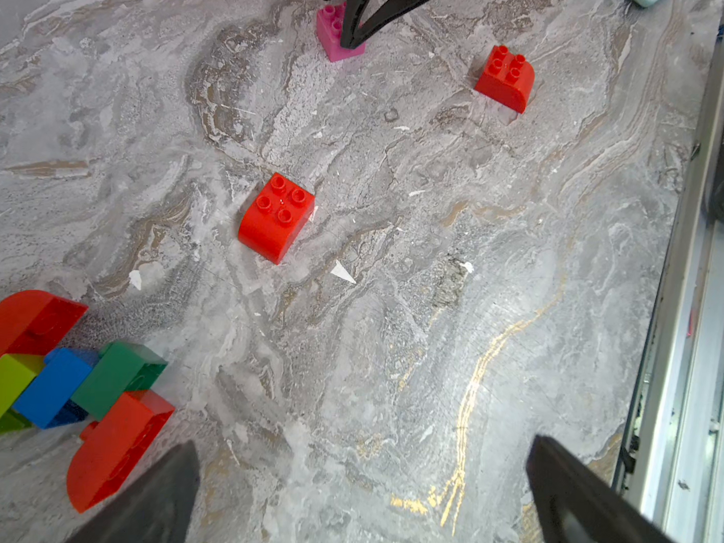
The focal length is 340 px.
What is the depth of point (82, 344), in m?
0.20
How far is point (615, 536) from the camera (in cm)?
6.3
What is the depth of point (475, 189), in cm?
27.2
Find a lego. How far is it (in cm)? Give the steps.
Position in the image: (278, 213)
Opposite edges: (254, 250), (297, 185)
Apparent size = √((297 - 254)² + (250 - 185)²) = 78 px
Real size ≈ 4.8 cm
Distance = focal length · real size / apparent size = 340 · 4.8 / 78 = 20.9 cm
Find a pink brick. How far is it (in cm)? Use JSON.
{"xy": [329, 14], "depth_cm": 26.8}
